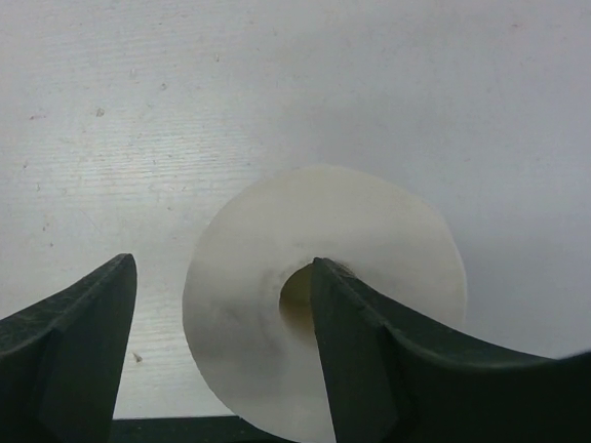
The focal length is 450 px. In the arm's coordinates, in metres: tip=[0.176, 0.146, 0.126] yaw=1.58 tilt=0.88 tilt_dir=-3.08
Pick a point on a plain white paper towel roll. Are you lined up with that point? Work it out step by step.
Plain white paper towel roll: pixel (325, 211)
Spot straight below the gripper: (226, 258)
Error right in the picture ≈ 0.038 m
Error up in the picture ≈ 0.018 m
Picture right, in the arm's axes = (cos(yaw), sin(yaw)) = (cos(1.58), sin(1.58)) = (-0.009, 1.000)
Picture up, in the arm's axes = (-sin(yaw), cos(yaw)) = (-1.000, -0.009)
Move = error right · picture right + error up · picture up = 0.038 · (-0.009, 1.000) + 0.018 · (-1.000, -0.009) = (-0.018, 0.038) m
Goal = tip + move = (0.176, 0.146) + (-0.018, 0.038) = (0.158, 0.184) m
Length of the move = √((-0.018)² + 0.038²) = 0.042 m
Lined up (within 0.02 m)? 0.042 ≥ 0.02, so no
